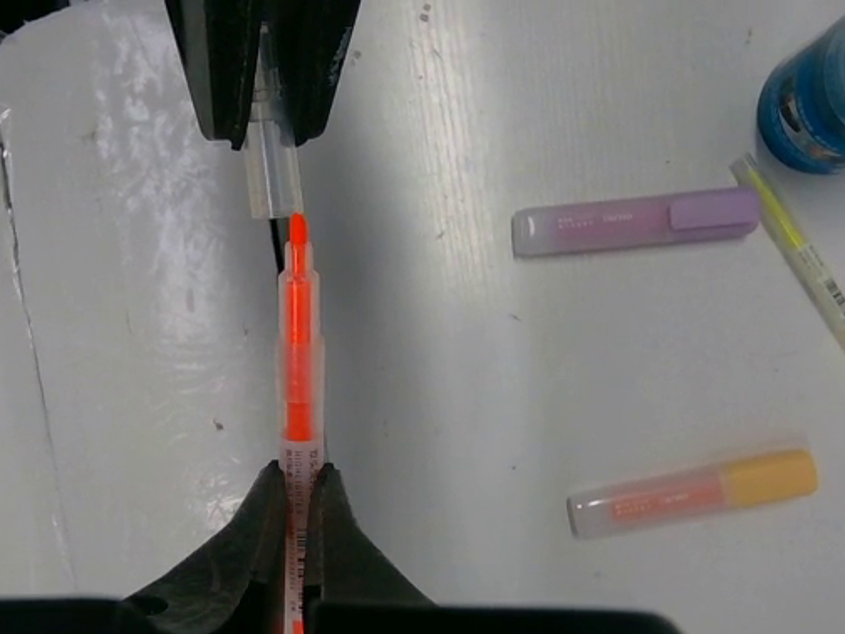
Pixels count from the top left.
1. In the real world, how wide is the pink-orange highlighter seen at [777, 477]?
~0.9 in.
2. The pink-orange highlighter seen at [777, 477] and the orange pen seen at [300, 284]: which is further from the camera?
The pink-orange highlighter.
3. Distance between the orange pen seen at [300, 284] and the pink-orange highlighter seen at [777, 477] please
~12.2 in.
